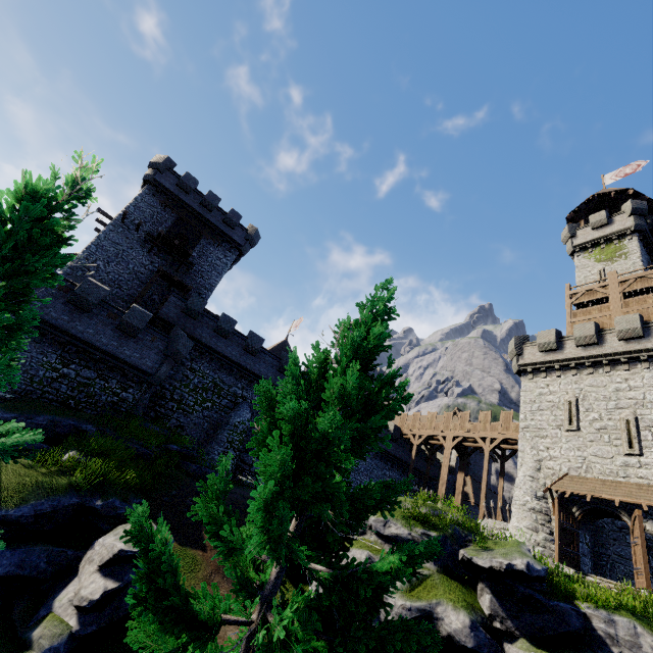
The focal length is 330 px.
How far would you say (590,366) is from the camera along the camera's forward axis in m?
23.8

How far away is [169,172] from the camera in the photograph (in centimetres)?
3073

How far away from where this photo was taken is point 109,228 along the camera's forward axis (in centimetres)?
2706

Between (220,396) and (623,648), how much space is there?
25.7 m

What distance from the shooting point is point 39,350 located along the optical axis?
19.2m

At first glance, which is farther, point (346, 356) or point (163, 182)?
point (163, 182)

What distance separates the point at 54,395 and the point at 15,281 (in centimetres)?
1871

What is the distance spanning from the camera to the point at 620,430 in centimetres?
2058

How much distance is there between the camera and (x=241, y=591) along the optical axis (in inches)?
192

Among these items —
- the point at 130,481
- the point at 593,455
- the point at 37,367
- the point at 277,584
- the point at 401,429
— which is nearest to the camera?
the point at 277,584

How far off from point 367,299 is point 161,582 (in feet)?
17.5

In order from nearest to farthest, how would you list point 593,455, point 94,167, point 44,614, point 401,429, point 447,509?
point 94,167 < point 44,614 < point 447,509 < point 593,455 < point 401,429

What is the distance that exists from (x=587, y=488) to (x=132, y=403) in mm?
29133

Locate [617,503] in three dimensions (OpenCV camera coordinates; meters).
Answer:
(16.21, 9.85, 18.17)

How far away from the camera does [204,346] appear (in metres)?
27.4

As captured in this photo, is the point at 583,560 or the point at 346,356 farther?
the point at 583,560

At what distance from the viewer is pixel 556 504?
19953 mm

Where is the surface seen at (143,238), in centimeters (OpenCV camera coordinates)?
(-1597, -770, 2847)

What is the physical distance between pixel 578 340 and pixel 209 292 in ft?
102

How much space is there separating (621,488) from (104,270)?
3816 centimetres

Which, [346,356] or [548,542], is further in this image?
[548,542]

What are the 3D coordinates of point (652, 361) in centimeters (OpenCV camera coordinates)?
(2131, 230, 2134)

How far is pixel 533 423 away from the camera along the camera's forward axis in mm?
24703
